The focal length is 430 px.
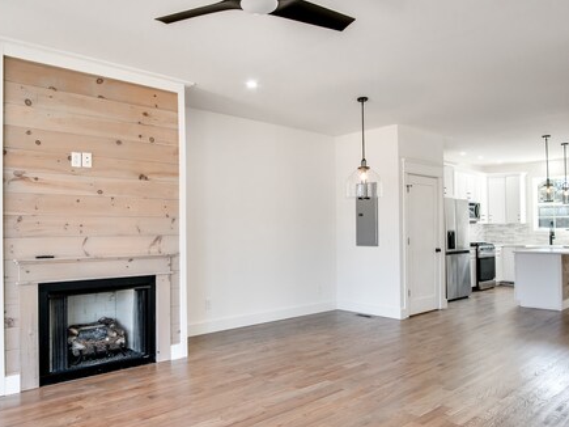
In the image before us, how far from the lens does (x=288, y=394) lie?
3.21 meters

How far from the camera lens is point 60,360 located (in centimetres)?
344

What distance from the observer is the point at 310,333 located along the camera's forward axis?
514 cm

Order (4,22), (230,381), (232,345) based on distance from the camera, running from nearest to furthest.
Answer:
(4,22) < (230,381) < (232,345)

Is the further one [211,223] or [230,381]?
[211,223]

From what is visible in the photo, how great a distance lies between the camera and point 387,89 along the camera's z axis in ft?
15.0

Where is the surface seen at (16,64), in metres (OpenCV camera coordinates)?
(-2.10, -1.16, 3.25)

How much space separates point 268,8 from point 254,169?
143 inches

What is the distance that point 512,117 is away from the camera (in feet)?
19.0

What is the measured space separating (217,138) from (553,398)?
4.16 meters

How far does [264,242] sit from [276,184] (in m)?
0.84

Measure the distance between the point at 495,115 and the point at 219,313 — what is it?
169 inches

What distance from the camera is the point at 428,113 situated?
18.1 feet

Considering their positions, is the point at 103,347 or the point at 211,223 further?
the point at 211,223

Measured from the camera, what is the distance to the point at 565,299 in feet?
22.5

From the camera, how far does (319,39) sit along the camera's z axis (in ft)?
11.0

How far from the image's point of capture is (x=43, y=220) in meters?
3.33

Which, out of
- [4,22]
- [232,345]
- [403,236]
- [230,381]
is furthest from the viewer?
[403,236]

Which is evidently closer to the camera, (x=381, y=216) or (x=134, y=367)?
(x=134, y=367)

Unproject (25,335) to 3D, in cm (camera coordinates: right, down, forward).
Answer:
(-202, 96, 319)

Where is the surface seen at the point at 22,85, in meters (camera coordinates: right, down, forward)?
(-2.06, -1.00, 3.28)

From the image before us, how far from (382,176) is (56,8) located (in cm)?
458

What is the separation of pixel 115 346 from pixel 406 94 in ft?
12.8
